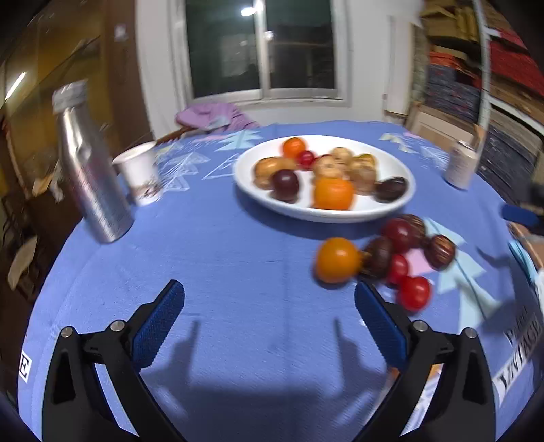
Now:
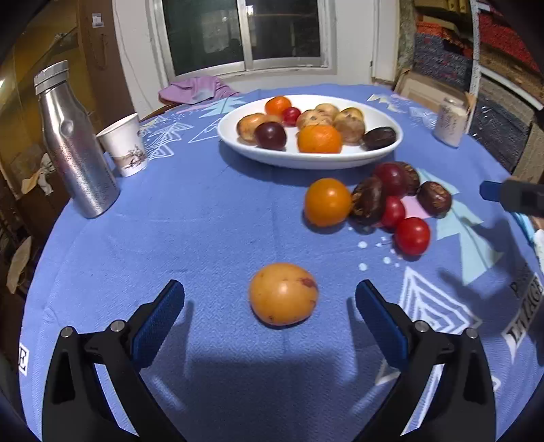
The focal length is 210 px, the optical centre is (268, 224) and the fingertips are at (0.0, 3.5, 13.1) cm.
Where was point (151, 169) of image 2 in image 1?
[165, 202]
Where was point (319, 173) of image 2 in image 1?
[331, 226]
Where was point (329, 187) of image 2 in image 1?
[340, 247]
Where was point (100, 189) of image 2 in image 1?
[114, 217]
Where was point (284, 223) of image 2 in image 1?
[294, 277]
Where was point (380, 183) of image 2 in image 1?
[388, 243]
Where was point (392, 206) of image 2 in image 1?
[398, 264]
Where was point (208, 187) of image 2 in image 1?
[222, 232]
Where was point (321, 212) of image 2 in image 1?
[331, 270]
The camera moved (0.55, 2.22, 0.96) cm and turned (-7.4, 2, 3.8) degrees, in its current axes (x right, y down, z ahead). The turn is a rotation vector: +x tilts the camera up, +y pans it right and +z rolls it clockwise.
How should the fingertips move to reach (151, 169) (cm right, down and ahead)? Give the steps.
Same point in image 1: (165, 202)
Lens distortion: too large to triangulate
Depth by eye ≈ 27.1 cm
Right of the camera ≈ -17.7 cm
Down from the camera ≈ -8.2 cm
Offset = (right, down, depth) − fingertips = (-17.7, -8.2, 27.1) − (0.0, 3.5, 13.1) = (-17.7, -11.7, 14.0) cm
Would the fingertips close on that exact spot? no
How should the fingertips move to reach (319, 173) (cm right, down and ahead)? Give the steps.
Same point in image 1: (331, 226)
Lens distortion: too large to triangulate
Depth by eye ≈ 21.8 cm
Right of the camera ≈ 5.5 cm
Down from the camera ≈ -5.5 cm
Offset = (right, down, depth) − fingertips = (5.5, -5.5, 21.8) − (0.0, 3.5, 13.1) = (5.5, -9.0, 8.7) cm
Would the fingertips close on that exact spot? no
